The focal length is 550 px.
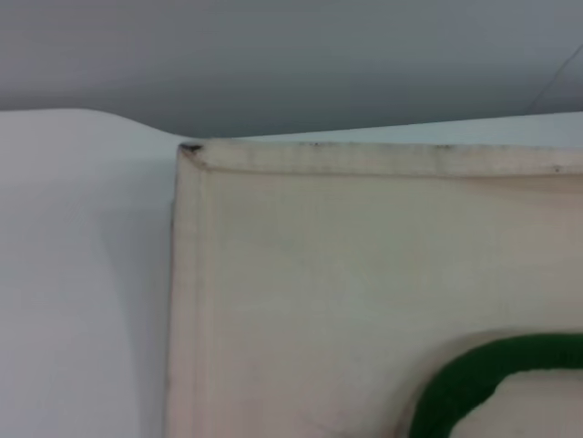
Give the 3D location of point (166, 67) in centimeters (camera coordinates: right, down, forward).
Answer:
(-6.1, -7.9, 28.7)

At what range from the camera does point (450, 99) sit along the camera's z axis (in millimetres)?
371

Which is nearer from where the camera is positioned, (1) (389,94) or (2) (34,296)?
(2) (34,296)

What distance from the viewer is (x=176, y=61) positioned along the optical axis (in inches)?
11.23

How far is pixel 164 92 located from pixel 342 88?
0.105 m

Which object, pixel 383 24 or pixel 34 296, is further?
pixel 383 24

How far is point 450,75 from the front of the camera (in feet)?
1.144

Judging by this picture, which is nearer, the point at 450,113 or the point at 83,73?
the point at 83,73

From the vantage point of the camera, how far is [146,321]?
0.783ft

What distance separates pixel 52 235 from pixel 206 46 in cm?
11.8

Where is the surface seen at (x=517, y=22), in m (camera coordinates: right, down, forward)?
(0.134, -0.115, 0.323)

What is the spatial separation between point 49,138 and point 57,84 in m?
0.030

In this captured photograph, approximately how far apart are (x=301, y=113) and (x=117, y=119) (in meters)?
0.113

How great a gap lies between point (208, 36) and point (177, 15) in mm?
20

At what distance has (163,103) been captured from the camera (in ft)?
1.016

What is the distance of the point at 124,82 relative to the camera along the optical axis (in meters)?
0.290

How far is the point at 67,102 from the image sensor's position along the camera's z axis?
29.3cm

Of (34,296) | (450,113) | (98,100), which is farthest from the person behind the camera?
(450,113)

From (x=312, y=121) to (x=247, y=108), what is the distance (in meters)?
0.047

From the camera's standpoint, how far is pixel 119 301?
24.1 cm

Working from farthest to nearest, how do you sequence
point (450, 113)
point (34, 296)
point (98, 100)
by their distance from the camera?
point (450, 113), point (98, 100), point (34, 296)

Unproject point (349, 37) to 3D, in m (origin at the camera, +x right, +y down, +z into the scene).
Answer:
(0.034, -0.099, 0.300)

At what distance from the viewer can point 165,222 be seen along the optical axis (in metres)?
0.263
